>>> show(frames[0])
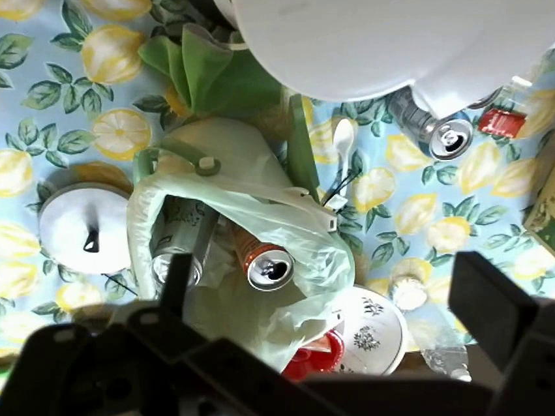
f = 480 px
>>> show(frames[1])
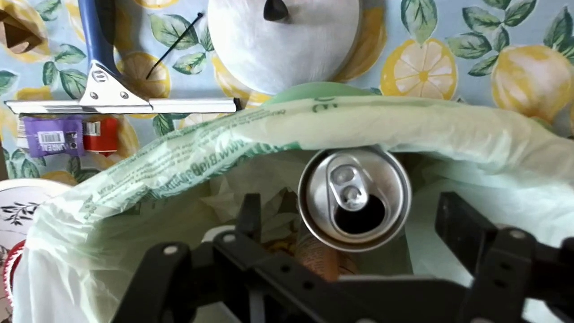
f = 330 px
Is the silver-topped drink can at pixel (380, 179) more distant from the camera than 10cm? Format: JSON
{"estimate": true}
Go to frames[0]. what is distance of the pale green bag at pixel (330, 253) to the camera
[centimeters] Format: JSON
{"estimate_cm": 46.8}
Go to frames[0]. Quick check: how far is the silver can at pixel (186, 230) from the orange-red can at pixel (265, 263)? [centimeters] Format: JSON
{"estimate_cm": 9.2}
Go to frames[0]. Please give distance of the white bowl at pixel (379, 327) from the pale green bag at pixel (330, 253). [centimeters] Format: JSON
{"estimate_cm": 45.3}
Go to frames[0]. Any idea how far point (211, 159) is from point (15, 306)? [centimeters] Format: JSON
{"estimate_cm": 49.7}
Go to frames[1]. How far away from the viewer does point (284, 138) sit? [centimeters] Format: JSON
{"estimate_cm": 14.9}
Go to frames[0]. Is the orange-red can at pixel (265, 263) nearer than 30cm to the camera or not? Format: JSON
{"estimate": false}
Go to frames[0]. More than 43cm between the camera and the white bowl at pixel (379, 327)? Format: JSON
{"estimate": true}
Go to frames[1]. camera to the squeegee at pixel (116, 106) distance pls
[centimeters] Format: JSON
{"estimate_cm": 37.4}
